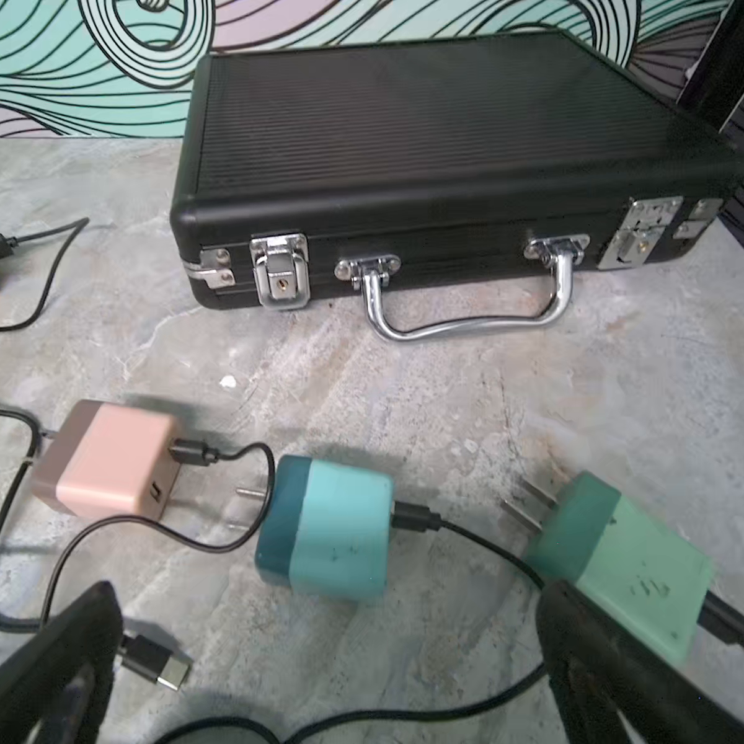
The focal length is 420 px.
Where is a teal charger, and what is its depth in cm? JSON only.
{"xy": [327, 525], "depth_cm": 14.4}
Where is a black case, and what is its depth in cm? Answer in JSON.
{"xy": [434, 153], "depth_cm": 22.3}
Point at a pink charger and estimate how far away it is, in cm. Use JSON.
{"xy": [108, 469], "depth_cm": 16.1}
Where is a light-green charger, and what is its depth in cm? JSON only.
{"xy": [600, 546], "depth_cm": 14.0}
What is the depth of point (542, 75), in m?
0.284
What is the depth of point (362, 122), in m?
0.247
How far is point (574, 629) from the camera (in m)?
0.081
